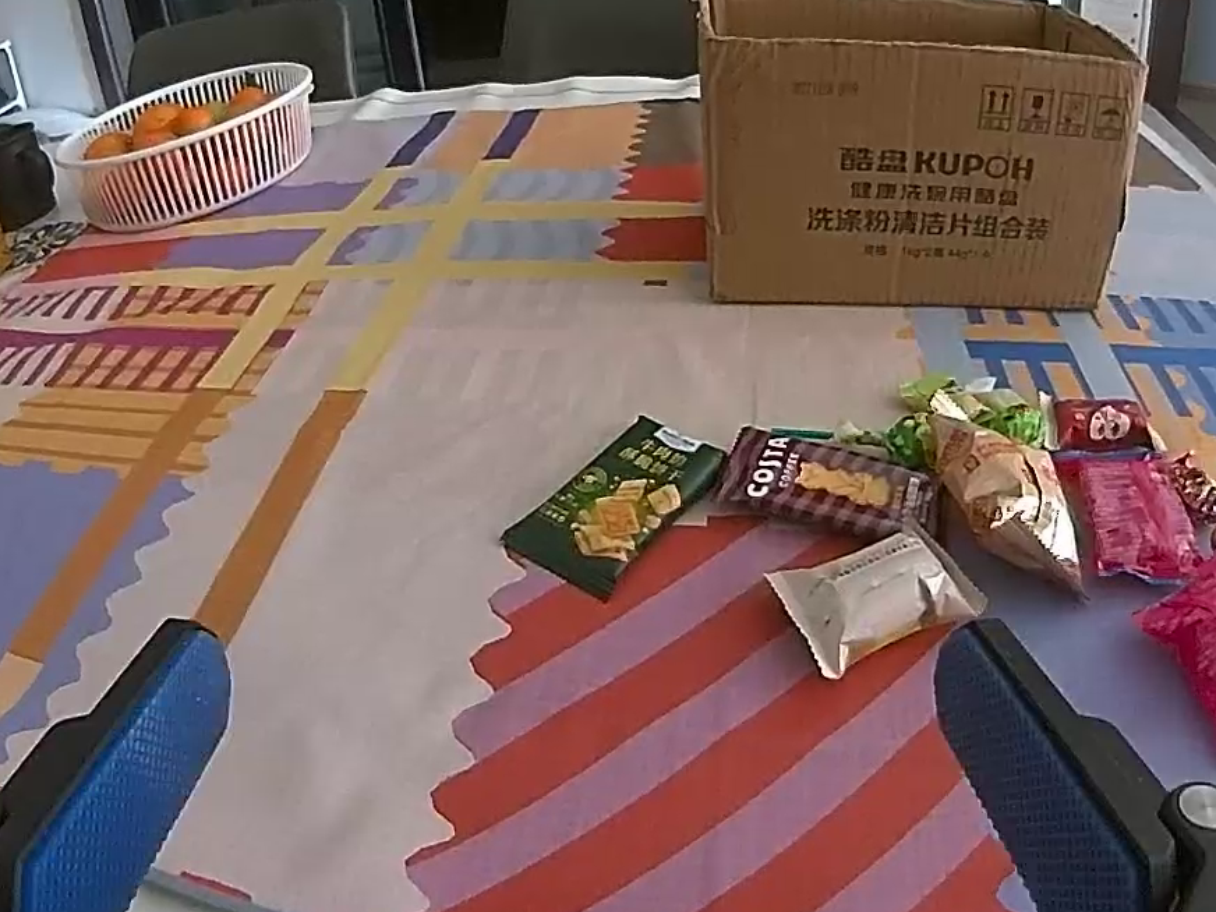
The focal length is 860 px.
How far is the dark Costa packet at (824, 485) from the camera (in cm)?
35.0
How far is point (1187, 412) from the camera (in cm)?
35.2
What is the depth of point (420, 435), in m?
0.398
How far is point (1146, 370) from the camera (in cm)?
38.2
